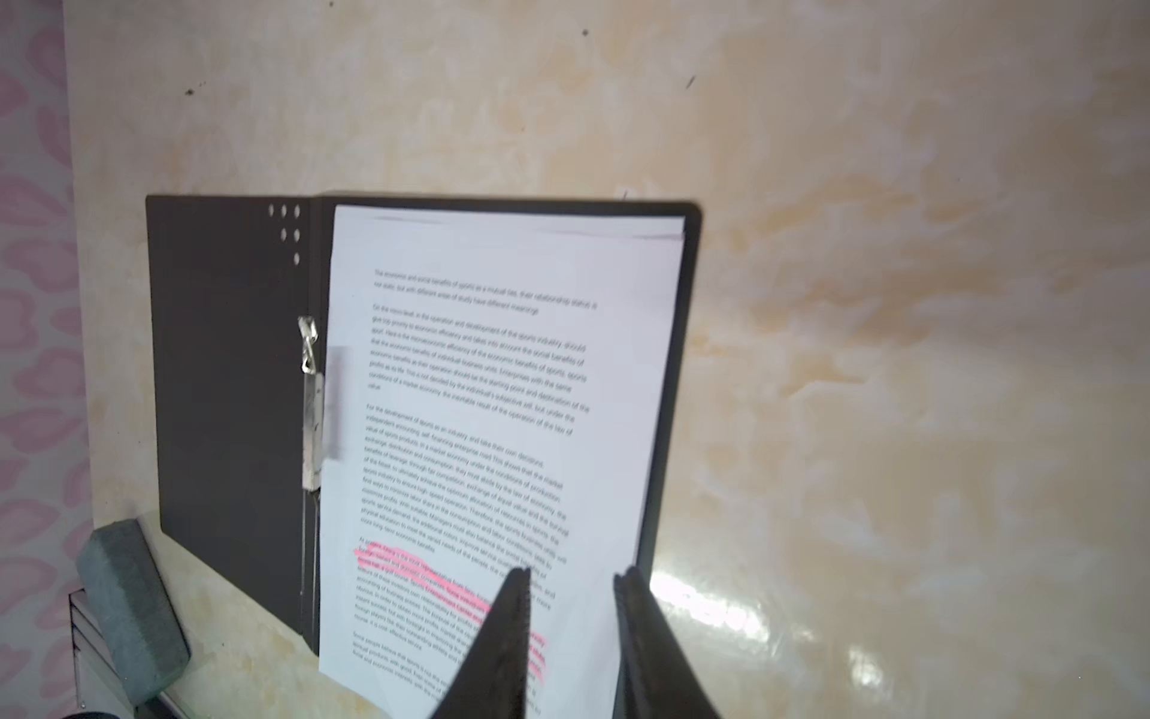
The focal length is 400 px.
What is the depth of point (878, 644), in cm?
14.9
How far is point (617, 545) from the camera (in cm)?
18.7
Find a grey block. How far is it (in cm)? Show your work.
Location: (129, 603)
Opposite edges: (100, 527), (164, 689)
Span in the image = √((164 − 100)² + (689 − 527)²) = 174 px
Physical span ≈ 16.3 cm
Depth = focal length × physical span ÷ span in the image = 400 × 16.3 ÷ 174 = 37.5 cm
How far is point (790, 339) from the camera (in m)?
0.153
